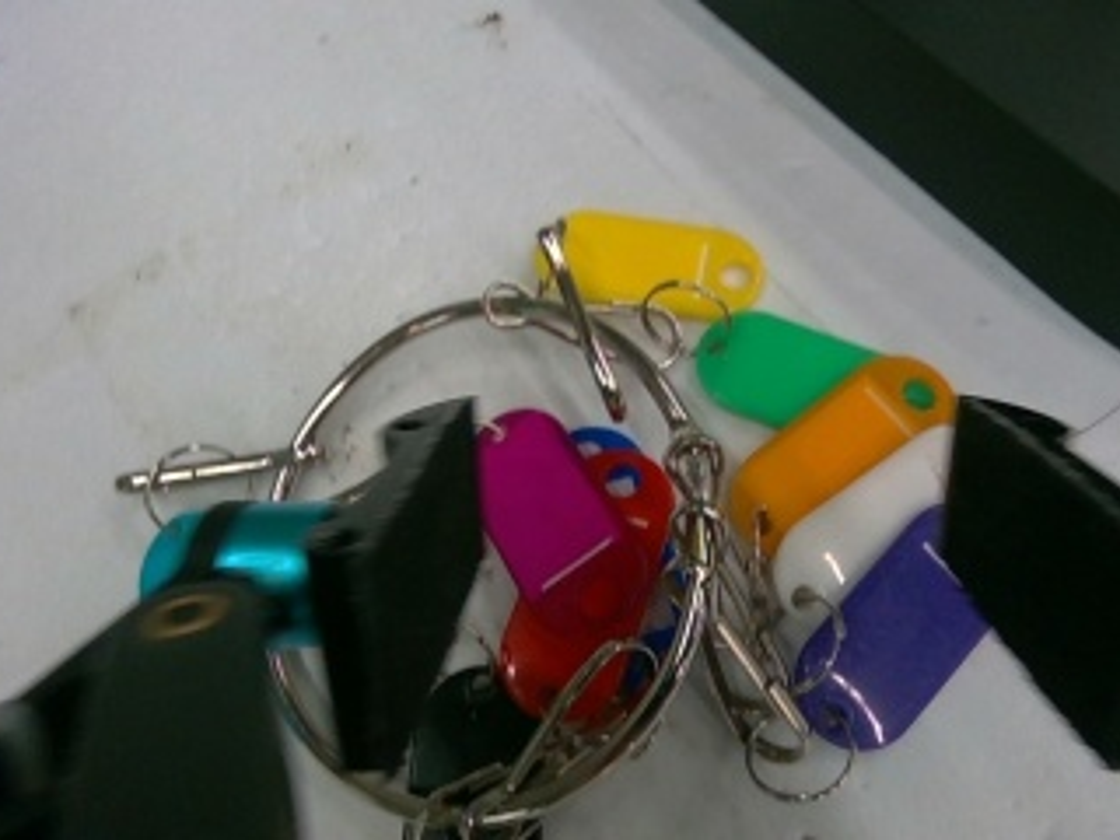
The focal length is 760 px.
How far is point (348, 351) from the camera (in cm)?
15.9
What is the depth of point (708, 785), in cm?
12.4
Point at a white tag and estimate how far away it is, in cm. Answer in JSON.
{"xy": [852, 509], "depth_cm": 13.1}
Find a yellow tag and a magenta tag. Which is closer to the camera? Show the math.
Yellow tag: pixel (649, 260), depth ≈ 15.9 cm
Magenta tag: pixel (544, 498), depth ≈ 13.4 cm
Compare the depths: 13.4 < 15.9
Answer: magenta tag
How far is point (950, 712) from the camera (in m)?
0.127
